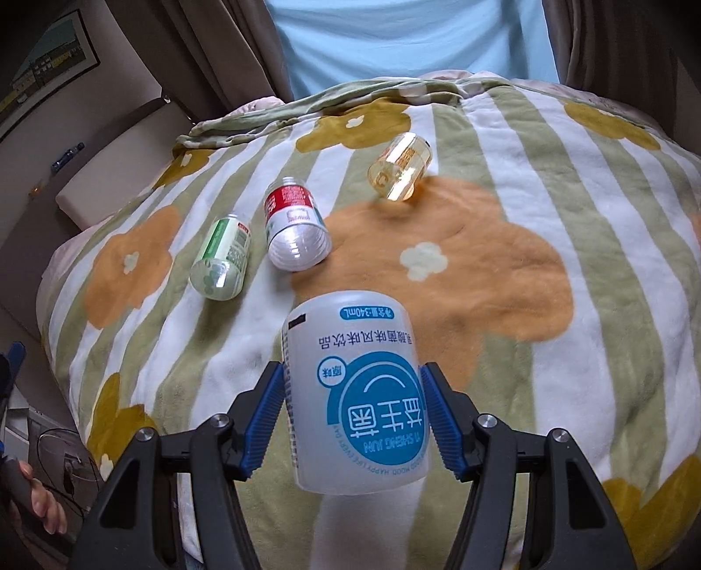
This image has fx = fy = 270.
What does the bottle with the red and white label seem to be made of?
It seems to be made of clear plastic.

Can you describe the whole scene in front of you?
I'm looking at a bed covered with a green and white striped blanket that has large orange and yellow flowers. Three bottles lie on the blanket, and a larger white container with Chinese writing is upside down between my gripper's jaws. Behind the bed there is a light blue panel between dark curtains, and a framed picture hangs on the wall at the left.

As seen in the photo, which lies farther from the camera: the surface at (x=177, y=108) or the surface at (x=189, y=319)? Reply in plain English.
The surface at (x=177, y=108).

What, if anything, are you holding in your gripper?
I'm holding a white plastic drink bottle with a blue printed design, turned upside down.

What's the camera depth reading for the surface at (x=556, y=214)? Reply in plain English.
Around 8.4in.

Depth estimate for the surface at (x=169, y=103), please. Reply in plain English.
Estimated at 28.1in.

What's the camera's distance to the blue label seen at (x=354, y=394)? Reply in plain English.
3.5in or so.

